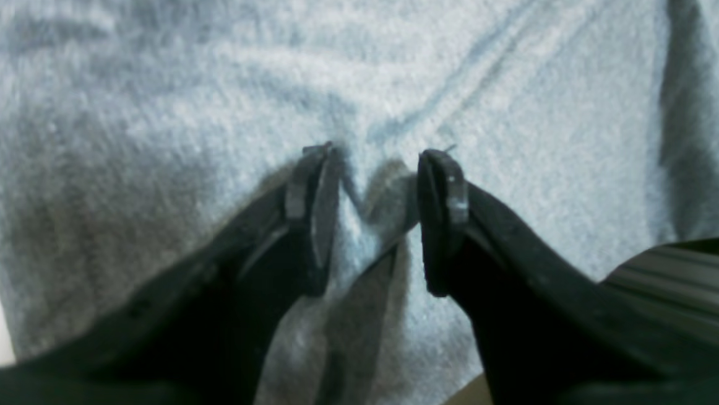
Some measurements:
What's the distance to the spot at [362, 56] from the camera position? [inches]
approx. 4.6 inches

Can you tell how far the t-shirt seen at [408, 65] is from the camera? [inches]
approx. 4.8 inches

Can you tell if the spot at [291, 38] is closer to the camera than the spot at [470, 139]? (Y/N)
Y

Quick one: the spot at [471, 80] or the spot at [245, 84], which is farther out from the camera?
the spot at [471, 80]

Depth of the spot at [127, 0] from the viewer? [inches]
approx. 3.6 inches

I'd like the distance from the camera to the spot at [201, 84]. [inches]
approx. 3.9 inches

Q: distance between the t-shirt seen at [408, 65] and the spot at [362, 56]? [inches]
approx. 0.7 inches

